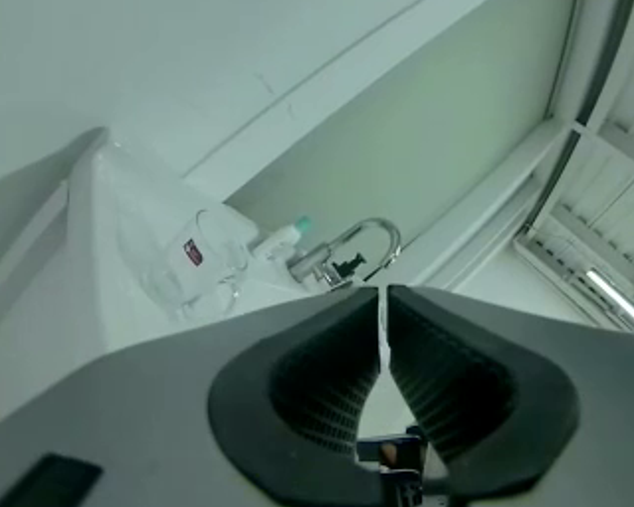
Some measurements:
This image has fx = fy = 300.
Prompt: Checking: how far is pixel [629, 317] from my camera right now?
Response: 2.691 meters

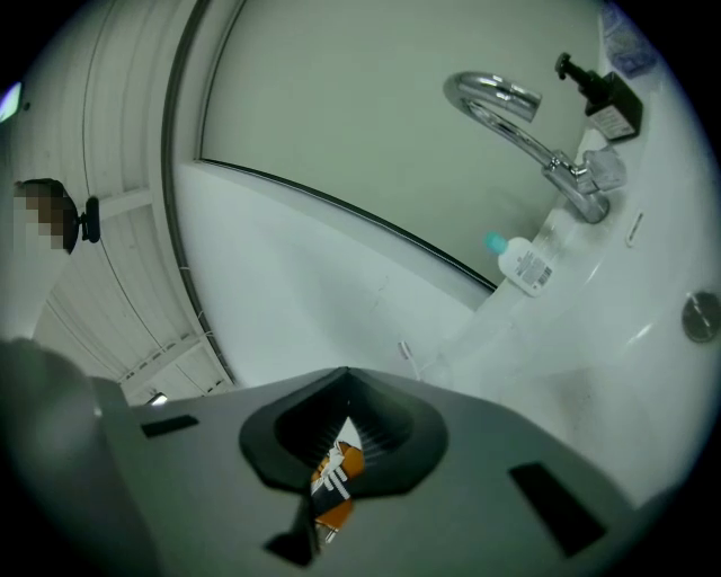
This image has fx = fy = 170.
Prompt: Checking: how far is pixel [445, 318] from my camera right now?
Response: 0.332 meters

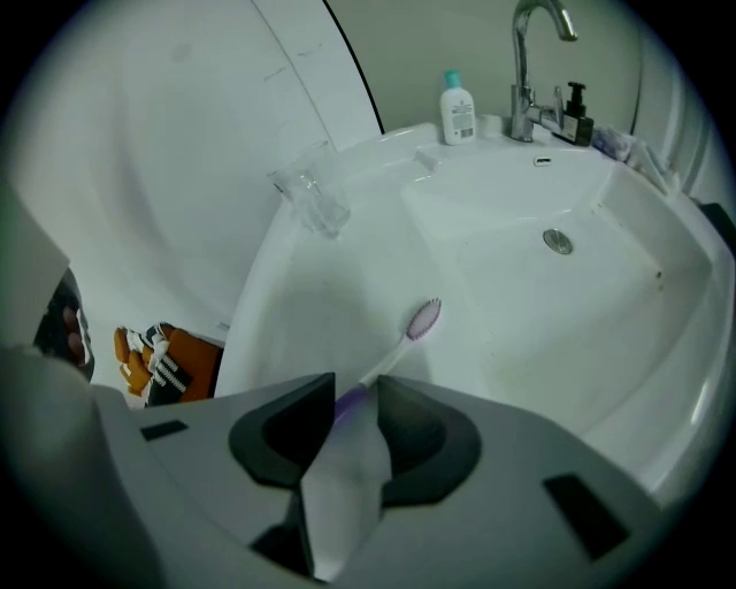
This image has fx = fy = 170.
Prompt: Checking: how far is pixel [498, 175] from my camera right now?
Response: 0.209 meters

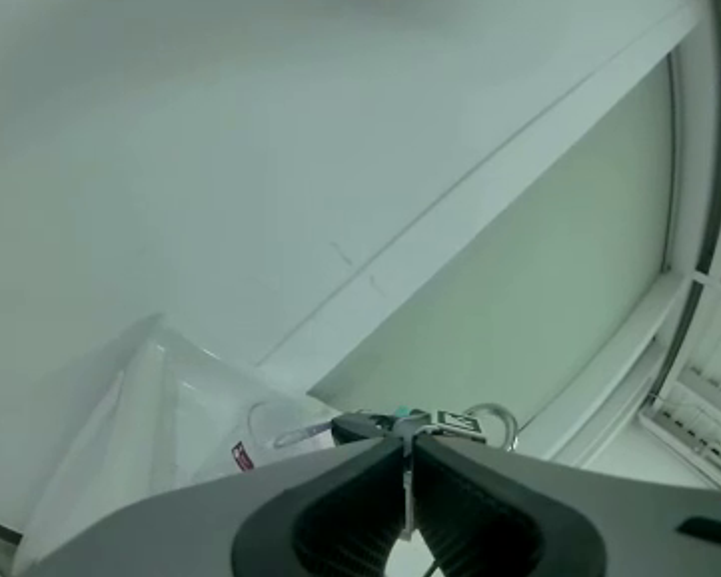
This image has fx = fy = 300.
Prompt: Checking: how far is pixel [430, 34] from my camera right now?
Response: 0.288 meters

